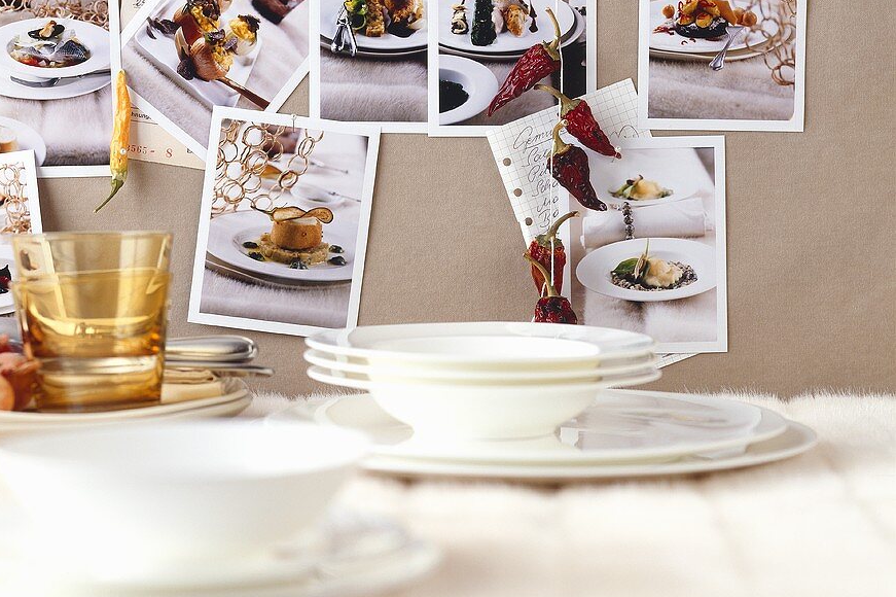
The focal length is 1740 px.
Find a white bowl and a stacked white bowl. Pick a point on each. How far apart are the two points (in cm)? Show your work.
White bowl: pixel (178, 487), depth: about 72.6 cm
Stacked white bowl: pixel (480, 374), depth: about 100.1 cm
Difference across the image: about 15.3 cm
Depth difference = 100.1 - 72.6 = 27.5 cm
Total distance = sqrt(difference across the image^2 + depth difference^2) = sqrt(15.3^2 + 27.5^2) = 31.5 cm
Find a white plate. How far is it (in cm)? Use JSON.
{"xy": [50, 594], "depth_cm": 73.2}
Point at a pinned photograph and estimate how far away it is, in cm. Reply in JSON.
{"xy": [219, 29], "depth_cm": 140.4}
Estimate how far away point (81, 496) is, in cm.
73.4
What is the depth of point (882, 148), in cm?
139.6
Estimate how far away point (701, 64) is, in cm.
140.1
